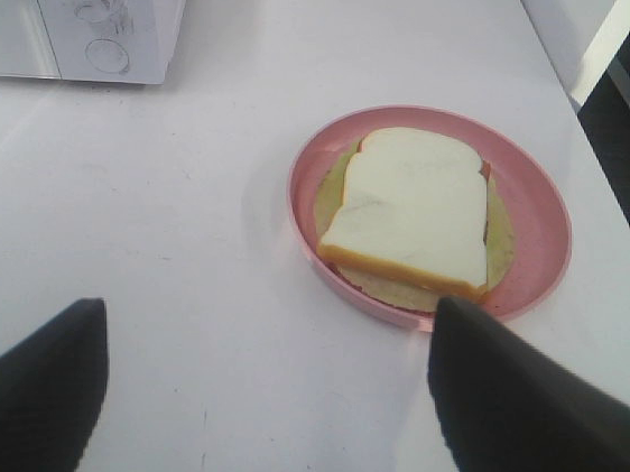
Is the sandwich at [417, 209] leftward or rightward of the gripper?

Right

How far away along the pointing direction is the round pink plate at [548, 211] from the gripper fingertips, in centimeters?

29.0cm

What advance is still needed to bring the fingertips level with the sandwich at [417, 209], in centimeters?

26.0cm

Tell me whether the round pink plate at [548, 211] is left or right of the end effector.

Right

